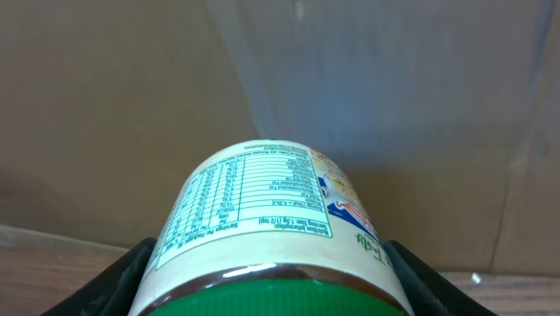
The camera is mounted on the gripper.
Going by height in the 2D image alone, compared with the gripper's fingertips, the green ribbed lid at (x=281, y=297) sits lower.
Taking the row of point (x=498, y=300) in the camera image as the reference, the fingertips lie above it.
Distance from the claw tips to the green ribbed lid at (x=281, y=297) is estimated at 3.8 cm.
